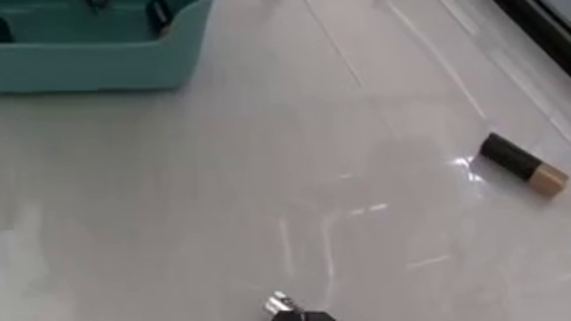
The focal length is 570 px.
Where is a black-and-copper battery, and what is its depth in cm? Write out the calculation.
Pixel: (542, 175)
Endpoints: (482, 143), (563, 189)
Apparent size = √((563 - 482)² + (189 - 143)²) = 93 px
True size ≈ 4.9 cm
Depth = focal length × true size / apparent size = 570 × 4.9 / 93 = 30.0 cm
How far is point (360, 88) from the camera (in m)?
0.35
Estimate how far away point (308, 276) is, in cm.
26.4
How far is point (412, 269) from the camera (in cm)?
27.3
